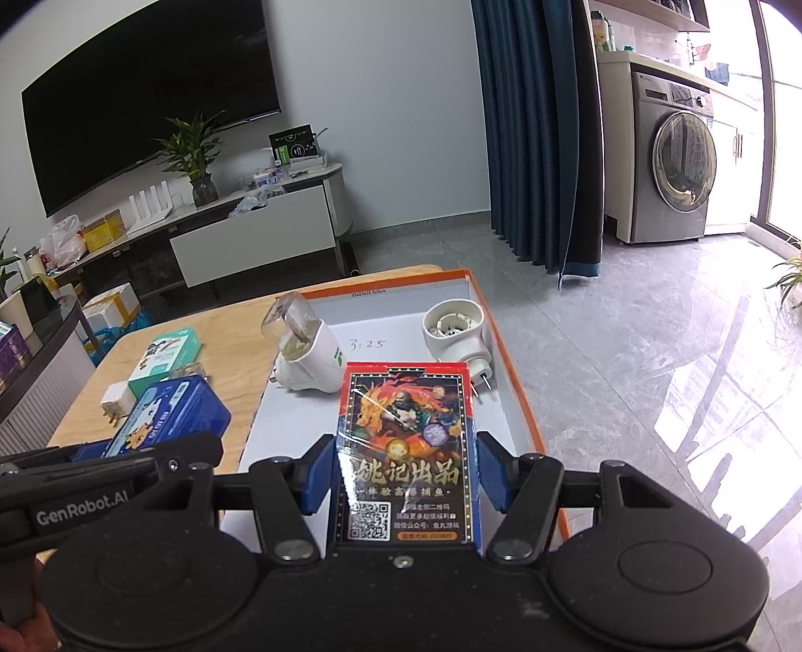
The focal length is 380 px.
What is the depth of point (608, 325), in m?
1.006
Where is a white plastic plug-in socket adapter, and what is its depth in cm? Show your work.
Location: (455, 322)
Edges: (428, 348), (483, 339)
Span in pixels = √((483 - 428)² + (348 - 339)²) = 56 px
Actual span ≈ 4.6 cm
Depth = focal length × actual span / span in pixels = 380 × 4.6 / 56 = 31.2 cm
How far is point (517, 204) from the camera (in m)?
1.316
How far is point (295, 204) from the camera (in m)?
1.173
